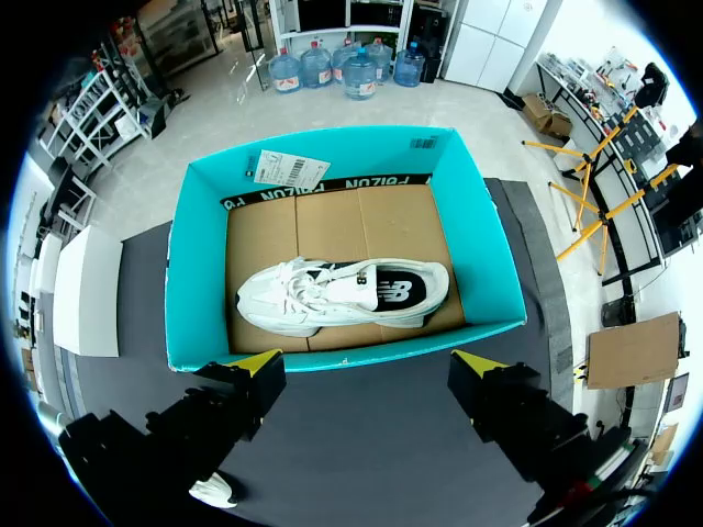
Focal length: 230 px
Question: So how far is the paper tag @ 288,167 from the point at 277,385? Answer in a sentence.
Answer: The point at 277,385 lies at a distance from the paper tag @ 288,167 of about 31.4 cm.

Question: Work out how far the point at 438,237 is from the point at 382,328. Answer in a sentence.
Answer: The estimated distance from the point at 382,328 to the point at 438,237 is 18.4 cm.

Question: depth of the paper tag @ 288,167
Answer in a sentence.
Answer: Relative to the camera, the paper tag @ 288,167 sits at a depth of 31.3 cm.

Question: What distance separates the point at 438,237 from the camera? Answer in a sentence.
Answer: From the look of it, the point at 438,237 is 38.8 cm from the camera.

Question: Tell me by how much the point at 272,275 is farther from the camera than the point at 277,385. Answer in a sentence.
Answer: Relative to the camera, the point at 272,275 is deeper than the point at 277,385 by 19.4 cm.

